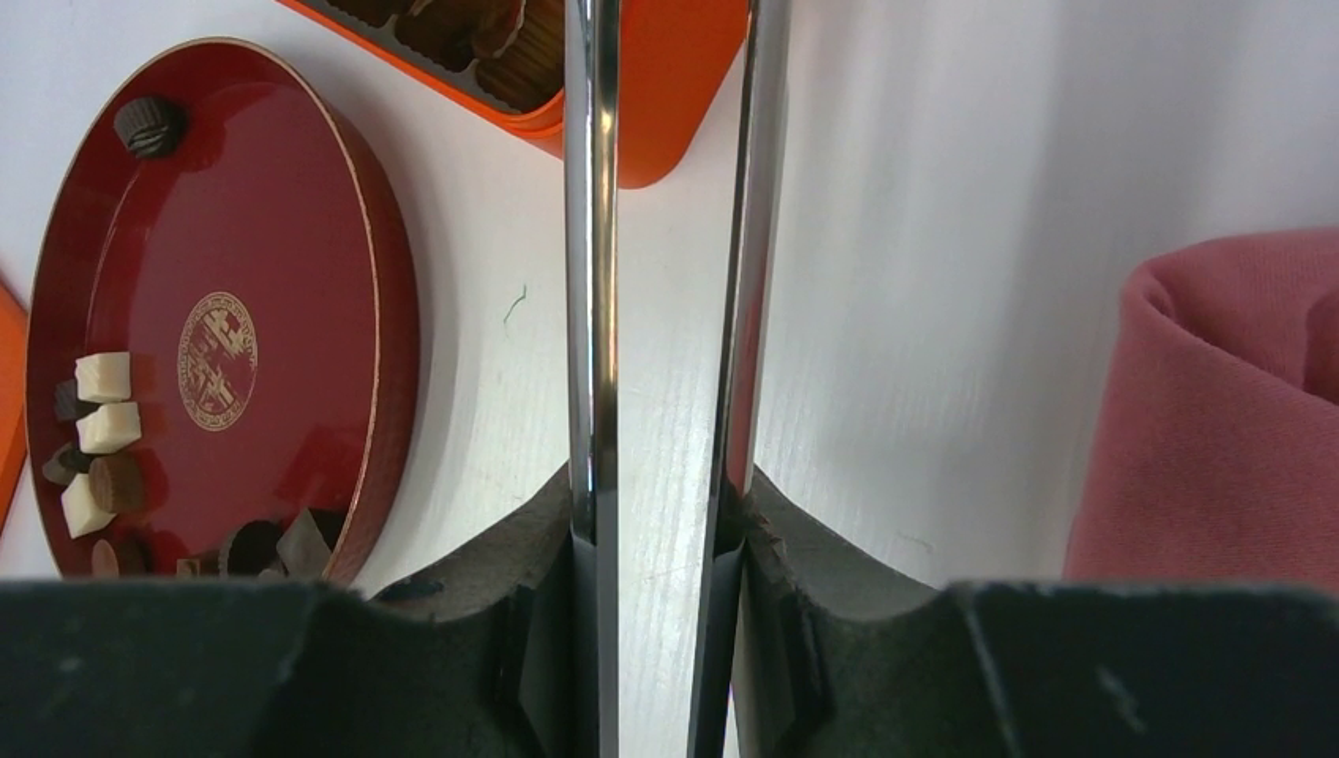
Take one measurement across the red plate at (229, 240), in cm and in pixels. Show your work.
Actual size ≈ 24.0 cm
Opposite edges: (218, 546), (230, 40)
Apparent size = √((230 - 218)² + (546 - 40)²) = 506 px
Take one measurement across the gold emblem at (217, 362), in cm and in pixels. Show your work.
Actual size ≈ 6.9 cm
Opposite edges: (217, 292), (217, 430)
Apparent size = 430 - 292 = 138 px
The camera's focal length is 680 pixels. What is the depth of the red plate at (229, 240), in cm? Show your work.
Distance from the camera = focal length × actual size / apparent size = 680 × 24.0 / 506 = 32.3 cm
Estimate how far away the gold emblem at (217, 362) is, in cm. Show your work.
Distance from the camera = focal length × actual size / apparent size = 680 × 6.9 / 138 = 34.0 cm
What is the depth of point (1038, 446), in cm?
17.4
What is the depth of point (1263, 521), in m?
0.121
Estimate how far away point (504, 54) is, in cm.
20.0
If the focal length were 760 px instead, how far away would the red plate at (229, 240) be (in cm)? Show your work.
Distance from the camera = focal length × actual size / apparent size = 760 × 24.0 / 506 = 36.0 cm
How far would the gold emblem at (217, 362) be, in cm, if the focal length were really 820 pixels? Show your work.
Distance from the camera = focal length × actual size / apparent size = 820 × 6.9 / 138 = 41.0 cm
